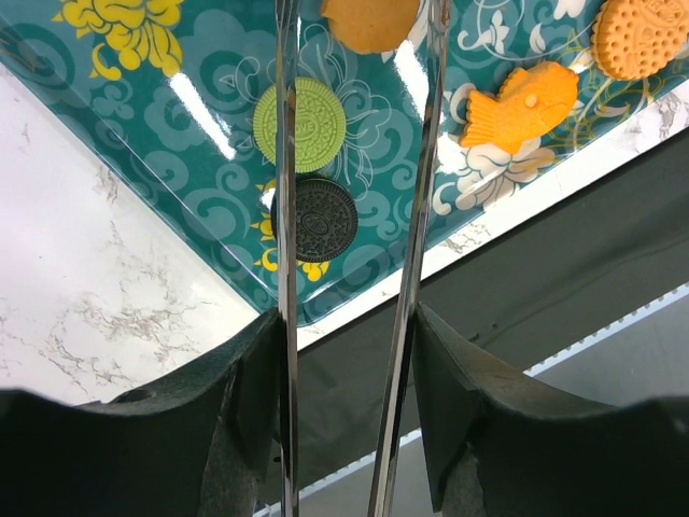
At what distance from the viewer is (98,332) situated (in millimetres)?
247

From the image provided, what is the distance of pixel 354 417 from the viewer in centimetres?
31.0

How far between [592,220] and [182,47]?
253 millimetres

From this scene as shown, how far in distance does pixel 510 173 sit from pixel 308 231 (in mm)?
118

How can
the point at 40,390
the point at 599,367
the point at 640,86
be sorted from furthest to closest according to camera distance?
the point at 599,367
the point at 40,390
the point at 640,86

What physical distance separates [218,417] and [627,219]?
28.9cm

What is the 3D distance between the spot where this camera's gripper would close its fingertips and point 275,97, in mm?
108

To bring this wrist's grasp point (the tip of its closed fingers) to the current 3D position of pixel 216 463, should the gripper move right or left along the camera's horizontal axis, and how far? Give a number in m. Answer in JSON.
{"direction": "left", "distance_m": 0.021}

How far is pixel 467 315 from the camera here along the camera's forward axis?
0.28 meters

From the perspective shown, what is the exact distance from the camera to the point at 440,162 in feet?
0.76

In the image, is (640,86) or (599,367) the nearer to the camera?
(640,86)

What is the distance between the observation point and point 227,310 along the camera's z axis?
255 millimetres

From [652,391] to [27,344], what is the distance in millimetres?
468

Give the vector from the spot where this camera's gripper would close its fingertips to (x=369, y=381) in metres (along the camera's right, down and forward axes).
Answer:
(0.015, 0.067, 0.148)

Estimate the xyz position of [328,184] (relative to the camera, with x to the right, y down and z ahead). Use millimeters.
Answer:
(-11, -38, 214)

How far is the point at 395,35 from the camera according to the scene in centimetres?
17.9

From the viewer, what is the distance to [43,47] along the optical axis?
0.578 feet

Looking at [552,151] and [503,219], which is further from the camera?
[503,219]

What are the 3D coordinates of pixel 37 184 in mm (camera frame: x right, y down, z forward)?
(-153, -37, 204)

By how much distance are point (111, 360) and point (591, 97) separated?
318 mm

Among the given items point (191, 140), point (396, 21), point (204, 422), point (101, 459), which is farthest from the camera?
point (191, 140)

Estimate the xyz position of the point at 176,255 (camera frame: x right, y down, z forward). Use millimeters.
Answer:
(-97, -2, 233)

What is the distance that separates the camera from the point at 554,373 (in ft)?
1.08

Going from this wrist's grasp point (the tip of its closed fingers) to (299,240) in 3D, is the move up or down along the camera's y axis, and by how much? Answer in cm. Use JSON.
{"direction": "up", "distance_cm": 2.9}

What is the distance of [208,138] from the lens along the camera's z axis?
204mm

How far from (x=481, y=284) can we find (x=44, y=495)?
26.4 cm

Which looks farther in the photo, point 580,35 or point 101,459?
point 580,35
